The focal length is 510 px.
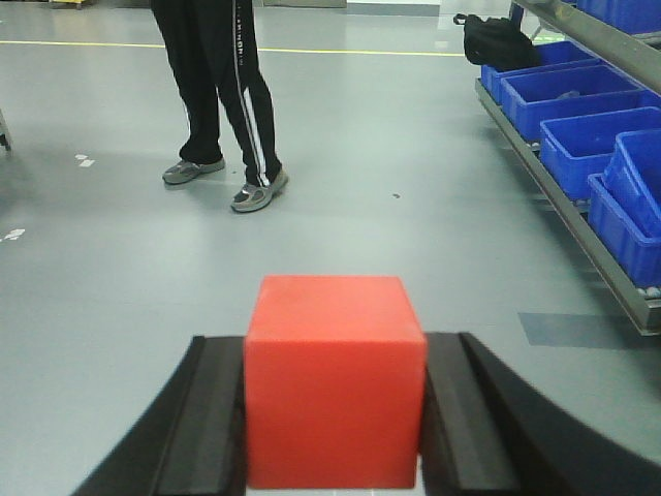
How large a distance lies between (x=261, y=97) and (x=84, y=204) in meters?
0.809

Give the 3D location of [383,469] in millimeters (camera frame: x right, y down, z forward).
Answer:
(11, 49, 103)

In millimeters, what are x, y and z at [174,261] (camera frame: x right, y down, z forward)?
(-517, 112, 1679)

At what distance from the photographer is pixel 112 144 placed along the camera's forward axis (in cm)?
240.4

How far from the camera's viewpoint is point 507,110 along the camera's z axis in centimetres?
218.2

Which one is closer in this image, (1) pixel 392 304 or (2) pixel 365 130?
(1) pixel 392 304

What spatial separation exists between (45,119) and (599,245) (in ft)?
8.494

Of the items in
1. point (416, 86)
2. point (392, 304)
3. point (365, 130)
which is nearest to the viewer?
point (392, 304)

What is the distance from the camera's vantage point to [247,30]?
1705 mm

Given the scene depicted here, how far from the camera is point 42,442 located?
1.139 meters

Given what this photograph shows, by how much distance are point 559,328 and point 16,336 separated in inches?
59.92

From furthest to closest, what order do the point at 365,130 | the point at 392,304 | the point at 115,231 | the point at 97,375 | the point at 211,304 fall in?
the point at 365,130 → the point at 115,231 → the point at 211,304 → the point at 97,375 → the point at 392,304

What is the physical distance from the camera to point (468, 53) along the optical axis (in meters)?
2.363

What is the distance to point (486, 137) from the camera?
100.95 inches

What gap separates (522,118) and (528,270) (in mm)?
661

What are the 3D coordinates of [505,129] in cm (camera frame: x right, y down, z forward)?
(75.4, -42.5, 220.0)

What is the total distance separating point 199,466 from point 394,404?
0.038 meters

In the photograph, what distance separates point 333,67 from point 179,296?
2.349m

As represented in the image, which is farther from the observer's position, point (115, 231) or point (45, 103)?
point (45, 103)

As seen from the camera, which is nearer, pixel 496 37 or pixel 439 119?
pixel 496 37

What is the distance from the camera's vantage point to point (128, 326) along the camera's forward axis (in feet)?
4.713

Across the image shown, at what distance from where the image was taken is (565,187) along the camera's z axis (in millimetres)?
1656

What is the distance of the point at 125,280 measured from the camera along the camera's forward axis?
1597mm
